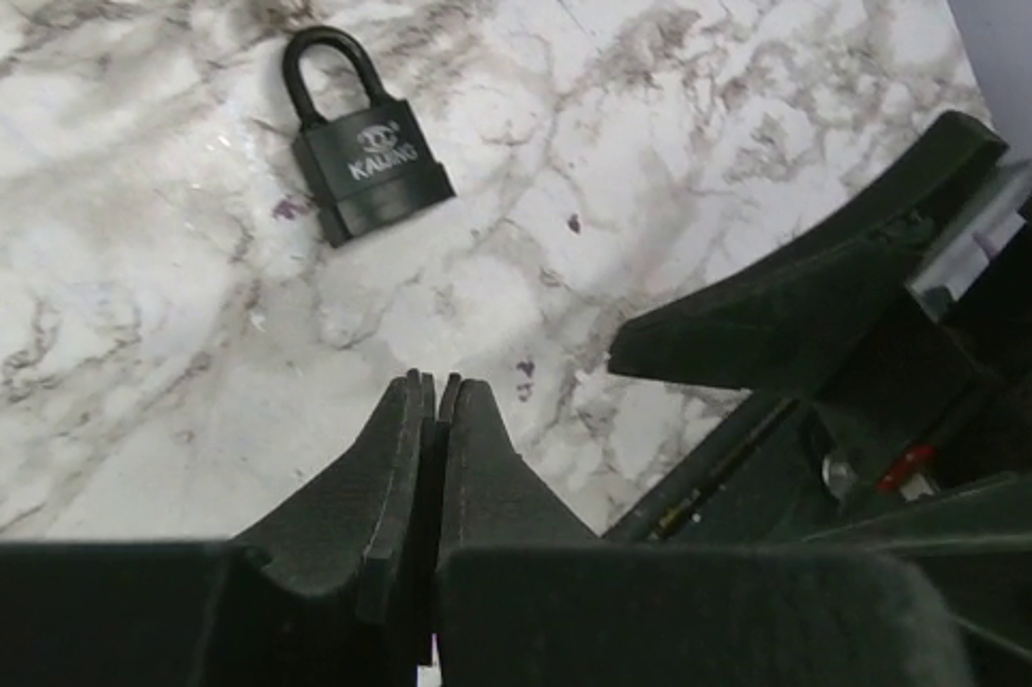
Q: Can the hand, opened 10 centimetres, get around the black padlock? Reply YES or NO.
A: YES
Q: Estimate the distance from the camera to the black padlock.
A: approximately 33.7 centimetres
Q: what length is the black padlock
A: approximately 8.8 centimetres
